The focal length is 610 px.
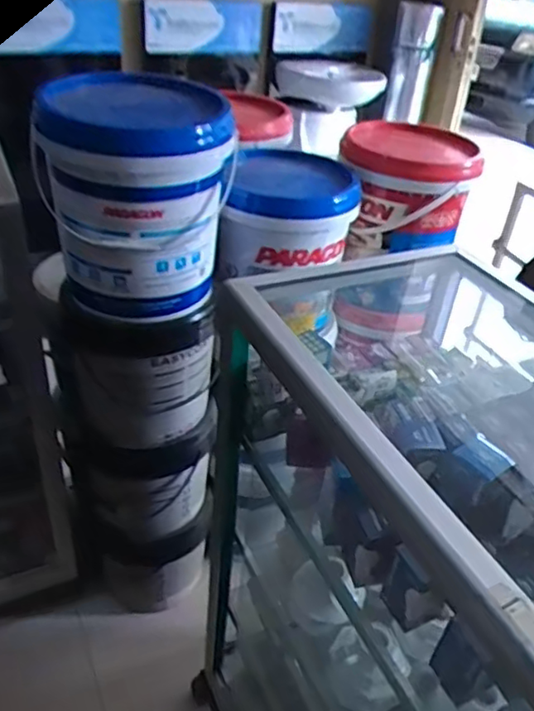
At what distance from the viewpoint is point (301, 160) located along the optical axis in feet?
4.505

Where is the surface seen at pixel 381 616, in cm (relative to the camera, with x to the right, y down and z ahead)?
(16.8, 38.3, 89.3)

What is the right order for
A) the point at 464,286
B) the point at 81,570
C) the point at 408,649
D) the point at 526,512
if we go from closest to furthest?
the point at 526,512, the point at 408,649, the point at 81,570, the point at 464,286

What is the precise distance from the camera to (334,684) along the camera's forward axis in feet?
2.764

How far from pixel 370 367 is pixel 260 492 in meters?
0.639

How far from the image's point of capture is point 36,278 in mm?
1400

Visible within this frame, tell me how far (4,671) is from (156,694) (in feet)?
1.099

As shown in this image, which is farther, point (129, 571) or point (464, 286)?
point (464, 286)

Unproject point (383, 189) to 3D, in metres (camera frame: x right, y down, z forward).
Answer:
(0.248, -0.354, 1.296)

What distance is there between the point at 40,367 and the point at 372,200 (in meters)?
0.816

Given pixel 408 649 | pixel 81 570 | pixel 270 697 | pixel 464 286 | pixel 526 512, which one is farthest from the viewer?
pixel 464 286

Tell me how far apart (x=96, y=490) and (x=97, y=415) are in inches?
8.49

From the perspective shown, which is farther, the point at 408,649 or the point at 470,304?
the point at 470,304

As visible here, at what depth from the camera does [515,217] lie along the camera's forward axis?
2.000 meters

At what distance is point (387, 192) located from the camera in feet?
4.247

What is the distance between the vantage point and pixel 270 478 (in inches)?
35.30

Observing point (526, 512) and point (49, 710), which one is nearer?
point (526, 512)

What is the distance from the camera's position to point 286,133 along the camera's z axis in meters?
1.410

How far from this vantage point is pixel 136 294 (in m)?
1.037

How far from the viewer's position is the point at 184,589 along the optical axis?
1.639 metres

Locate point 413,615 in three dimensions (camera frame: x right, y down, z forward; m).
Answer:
(0.159, 0.282, 0.659)

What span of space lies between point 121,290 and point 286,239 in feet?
1.180

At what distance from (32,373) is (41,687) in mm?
680
